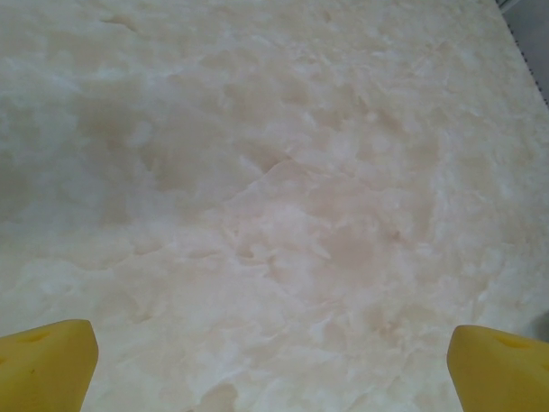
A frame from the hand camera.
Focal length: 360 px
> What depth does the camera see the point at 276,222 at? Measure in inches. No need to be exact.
12
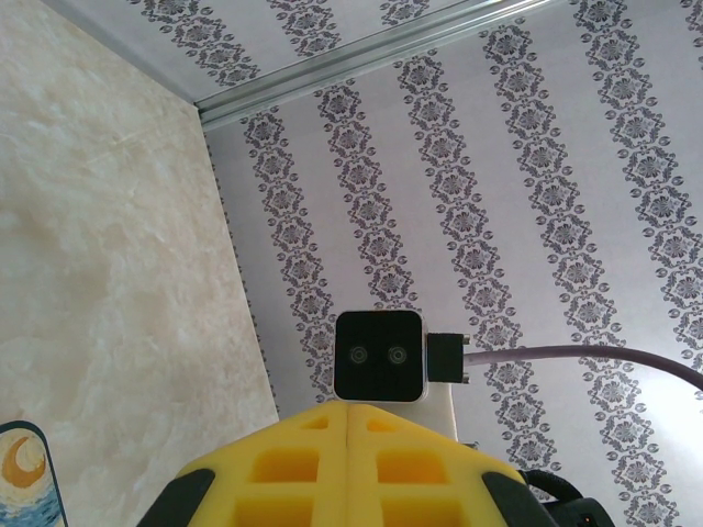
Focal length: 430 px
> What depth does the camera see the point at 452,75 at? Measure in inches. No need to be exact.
26
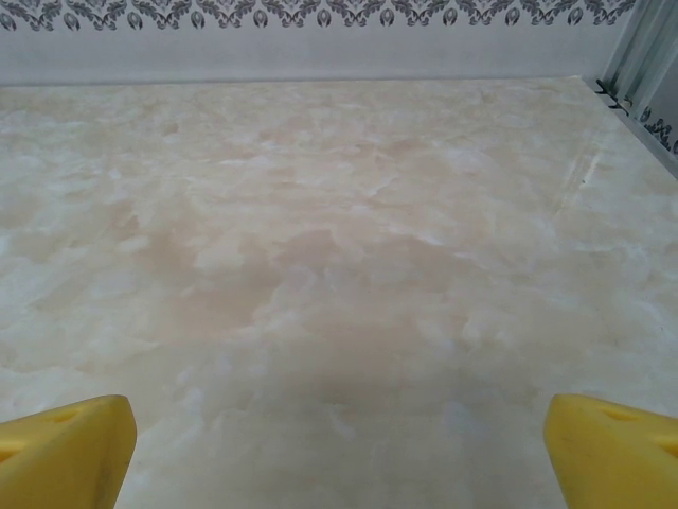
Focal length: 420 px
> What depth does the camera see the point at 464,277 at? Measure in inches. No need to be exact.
9
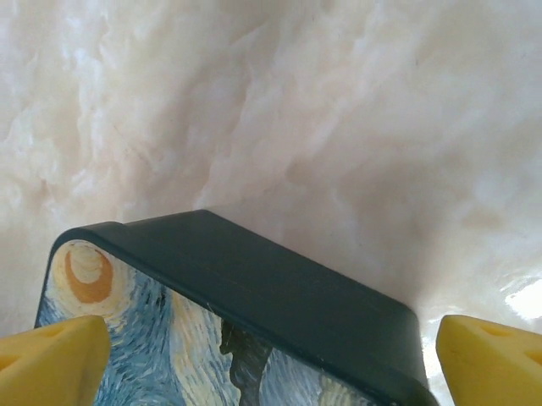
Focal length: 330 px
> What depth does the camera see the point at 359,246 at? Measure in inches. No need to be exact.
6
